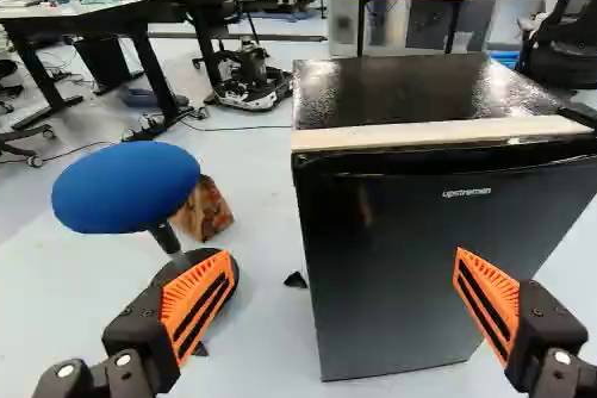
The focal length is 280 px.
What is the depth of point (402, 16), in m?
3.03
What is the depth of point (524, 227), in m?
0.46
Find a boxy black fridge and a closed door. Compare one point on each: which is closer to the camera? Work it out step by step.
Boxy black fridge: pixel (406, 219), depth ~ 40.9 cm
Closed door: pixel (390, 291), depth ~ 53.3 cm
Comparison: 40.9 < 53.3
Answer: boxy black fridge
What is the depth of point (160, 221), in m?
0.62
